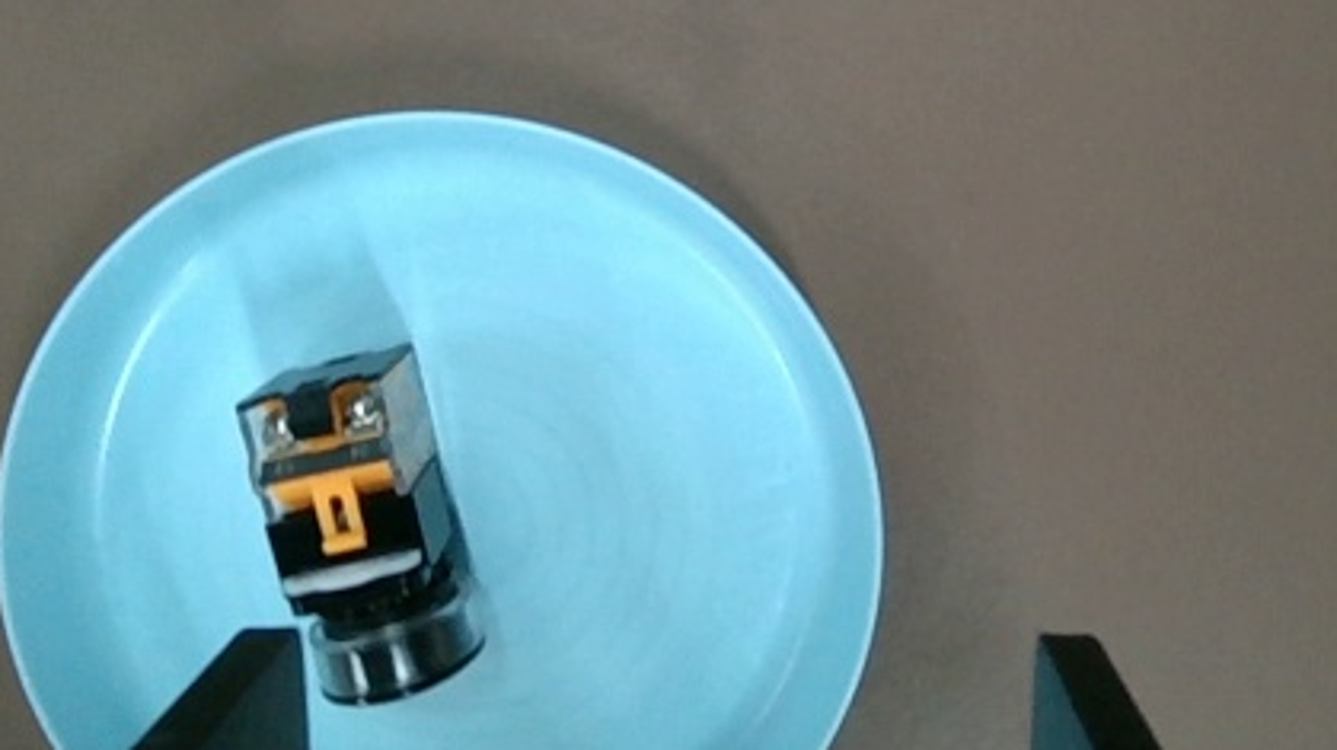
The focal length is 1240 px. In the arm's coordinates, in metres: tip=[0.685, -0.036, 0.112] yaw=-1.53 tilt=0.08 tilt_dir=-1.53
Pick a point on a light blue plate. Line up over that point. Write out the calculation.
Light blue plate: at (662, 477)
Spot straight below the gripper: (663, 470)
Error right in the image: about 0.000 m
Error up in the image: about -0.002 m
Image right, in the arm's axes = (cos(yaw), sin(yaw)) = (cos(-1.53), sin(-1.53)) = (0.041, -0.999)
Image up, in the arm's axes = (-sin(yaw), cos(yaw)) = (0.999, 0.041)
Move = error right * image right + error up * image up = 0.000 * (0.041, -0.999) + (-0.002) * (0.999, 0.041) = (-0.002, 0.000) m
New position = tip + move = (0.685, -0.036) + (-0.002, 0.000) = (0.683, -0.036) m
Distance to move = sqrt((-0.002)^2 + 0.000^2) = 0.002 m
Lined up to begin with (within 0.02 m)? 0.002 < 0.02, so yes
